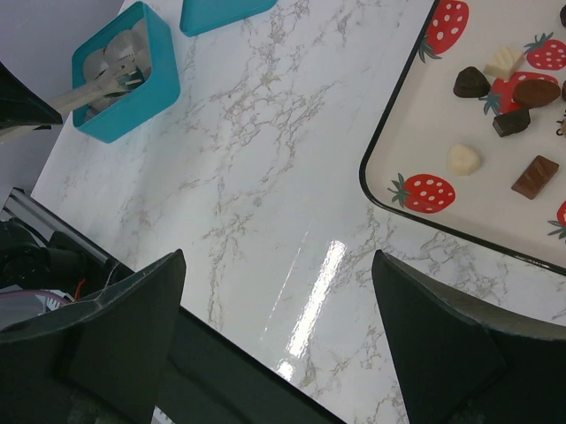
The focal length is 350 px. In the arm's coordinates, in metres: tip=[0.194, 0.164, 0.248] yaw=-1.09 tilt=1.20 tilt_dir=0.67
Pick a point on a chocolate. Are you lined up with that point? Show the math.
Chocolate: at (541, 170)
Going straight down, the gripper lands at: (380, 291)
Error right in the picture ≈ 0.152 m
Error up in the picture ≈ 0.098 m
Picture right, in the arm's axes = (cos(yaw), sin(yaw)) = (cos(-1.09), sin(-1.09)) = (0.462, -0.887)
Picture up, in the arm's axes = (-sin(yaw), cos(yaw)) = (0.887, 0.462)
Move = error right * picture right + error up * picture up = 0.152 * (0.462, -0.887) + 0.098 * (0.887, 0.462) = (0.157, -0.090) m
Target = tip + move = (0.194, 0.164) + (0.157, -0.090) = (0.351, 0.074) m
Distance to move = sqrt(0.157^2 + (-0.090)^2) = 0.181 m
Lined up (within 0.02 m)? 0.181 >= 0.02, so no
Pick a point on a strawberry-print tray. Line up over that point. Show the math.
Strawberry-print tray: at (405, 178)
Going straight down, the gripper lands at: (380, 291)
Error right in the picture ≈ 0.036 m
Error up in the picture ≈ 0.115 m
Picture right, in the arm's axes = (cos(yaw), sin(yaw)) = (cos(-1.09), sin(-1.09)) = (0.462, -0.887)
Picture up, in the arm's axes = (-sin(yaw), cos(yaw)) = (0.887, 0.462)
Move = error right * picture right + error up * picture up = 0.036 * (0.462, -0.887) + 0.115 * (0.887, 0.462) = (0.119, 0.021) m
Target = tip + move = (0.194, 0.164) + (0.119, 0.021) = (0.313, 0.185) m
Distance to move = sqrt(0.119^2 + 0.021^2) = 0.121 m
Lined up before the move (within 0.02 m)? 0.121 >= 0.02, so no
